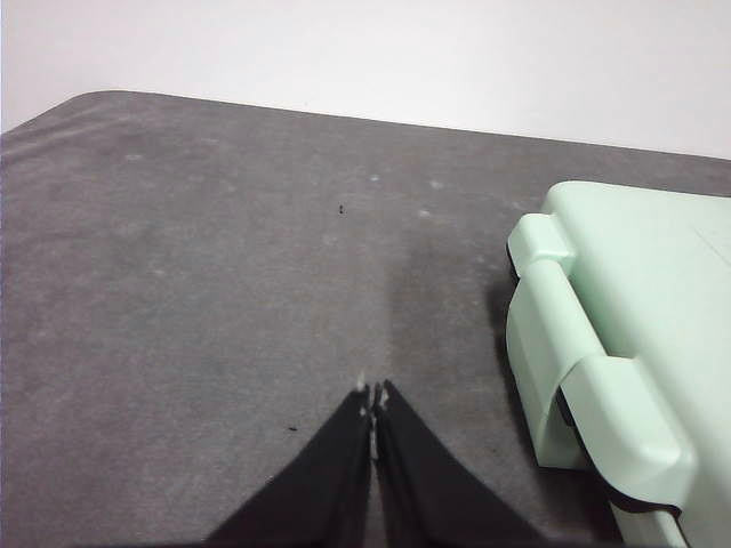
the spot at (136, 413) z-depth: 0.25 metres.
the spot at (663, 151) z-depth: 0.70 metres.
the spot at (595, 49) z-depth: 0.63 metres.
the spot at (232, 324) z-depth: 0.31 metres.
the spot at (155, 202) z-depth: 0.43 metres.
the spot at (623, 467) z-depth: 0.18 metres.
